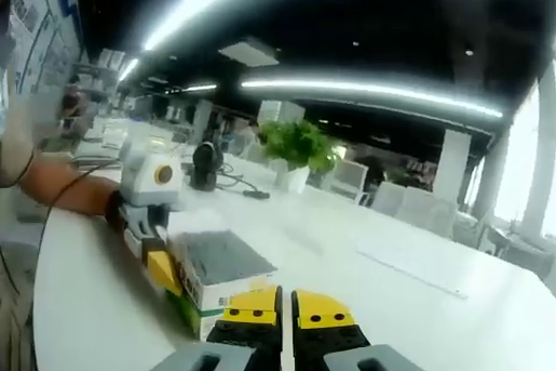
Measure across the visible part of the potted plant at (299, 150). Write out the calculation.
Physical size ~ 28.0 cm
Endpoints: (294, 122), (305, 184)
Size in the image = sqrt((305 - 294)**2 + (184 - 122)**2) = 63 px
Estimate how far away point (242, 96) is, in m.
5.02
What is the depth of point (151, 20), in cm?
260.6
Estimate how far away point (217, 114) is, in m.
4.96
